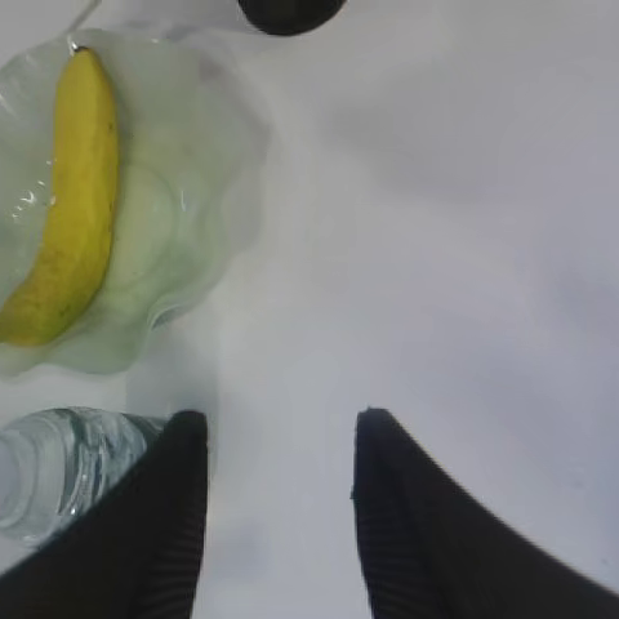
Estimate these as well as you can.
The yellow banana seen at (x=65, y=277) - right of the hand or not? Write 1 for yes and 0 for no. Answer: 0
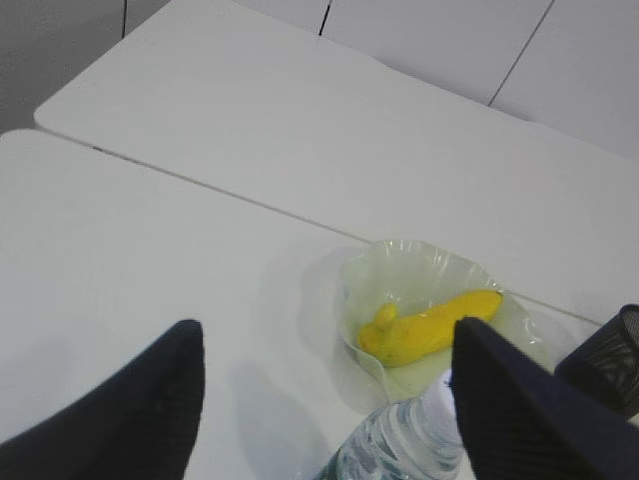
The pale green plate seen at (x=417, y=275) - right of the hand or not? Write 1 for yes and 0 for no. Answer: 1
